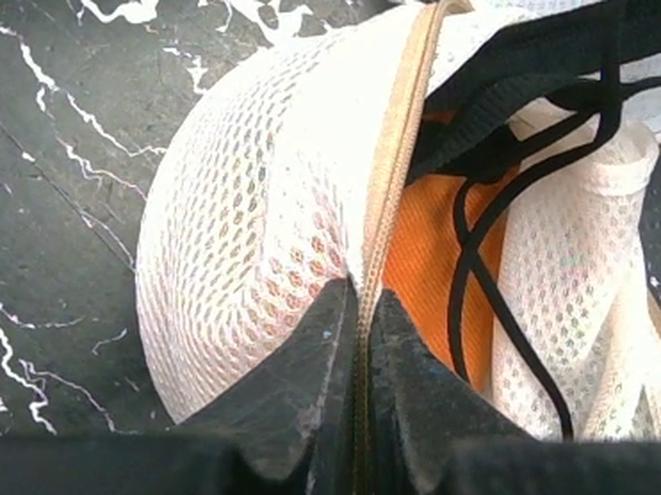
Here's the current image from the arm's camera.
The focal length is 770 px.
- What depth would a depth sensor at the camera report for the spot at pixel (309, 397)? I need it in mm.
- About 90 millimeters.
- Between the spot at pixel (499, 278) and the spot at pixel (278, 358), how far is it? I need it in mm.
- About 159 millimeters.
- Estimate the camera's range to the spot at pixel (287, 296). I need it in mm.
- About 161 millimeters.
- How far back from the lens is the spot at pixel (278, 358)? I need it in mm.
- About 103 millimeters.
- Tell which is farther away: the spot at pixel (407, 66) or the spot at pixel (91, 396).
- The spot at pixel (91, 396).
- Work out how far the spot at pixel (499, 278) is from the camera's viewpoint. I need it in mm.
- About 249 millimeters.
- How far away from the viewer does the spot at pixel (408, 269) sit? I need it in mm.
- About 253 millimeters.
